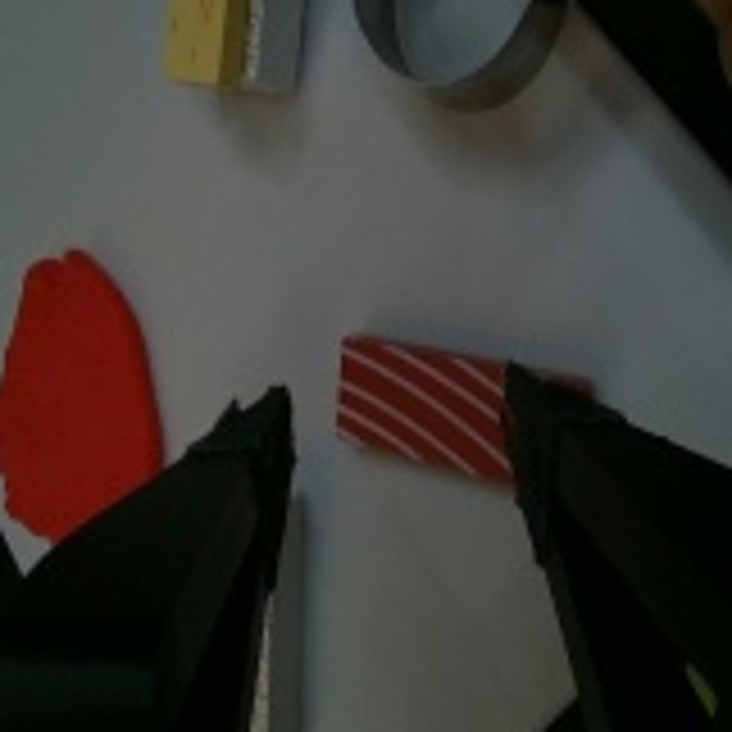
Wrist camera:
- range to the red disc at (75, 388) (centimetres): 28.0
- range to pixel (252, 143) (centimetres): 24.8
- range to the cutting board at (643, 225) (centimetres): 19.2
